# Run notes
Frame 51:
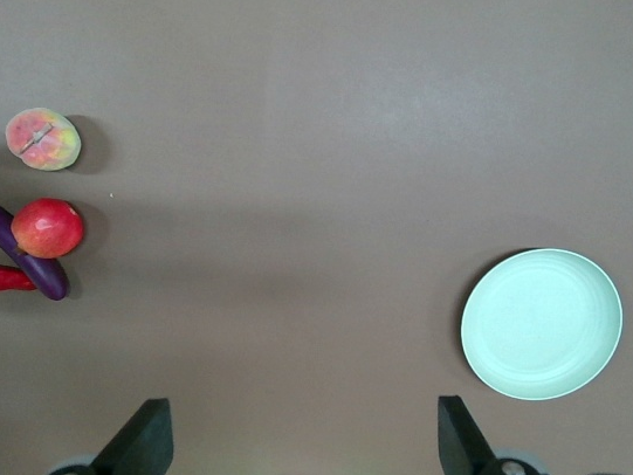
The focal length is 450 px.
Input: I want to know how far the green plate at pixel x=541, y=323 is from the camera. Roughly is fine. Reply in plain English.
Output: About 25 inches.
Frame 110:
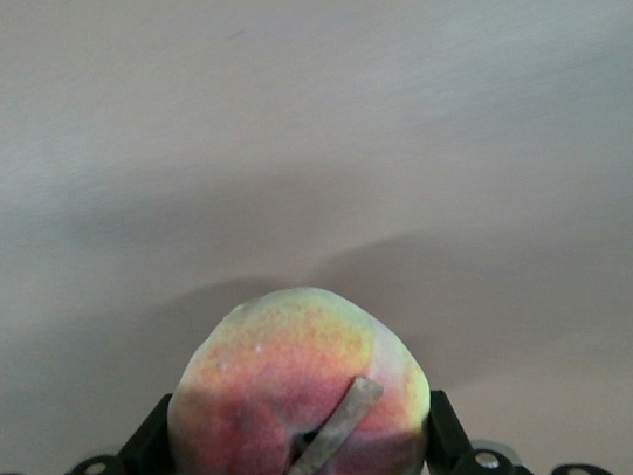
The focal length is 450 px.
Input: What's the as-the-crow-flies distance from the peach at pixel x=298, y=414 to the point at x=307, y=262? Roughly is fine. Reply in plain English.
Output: The distance is about 3 inches.
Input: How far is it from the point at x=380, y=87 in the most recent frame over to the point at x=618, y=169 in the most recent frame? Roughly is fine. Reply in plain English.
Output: Somewhere around 4 inches.
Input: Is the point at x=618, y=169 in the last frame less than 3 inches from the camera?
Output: No.
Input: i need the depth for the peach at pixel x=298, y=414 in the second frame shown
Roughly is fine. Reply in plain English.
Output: Estimated at 5 inches.
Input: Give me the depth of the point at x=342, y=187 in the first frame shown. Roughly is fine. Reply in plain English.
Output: Roughly 24 inches from the viewpoint.
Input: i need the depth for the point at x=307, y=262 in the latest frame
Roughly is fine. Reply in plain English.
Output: It's 8 inches away.
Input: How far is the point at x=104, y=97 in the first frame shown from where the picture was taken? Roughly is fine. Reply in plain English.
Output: Maybe 24 inches.
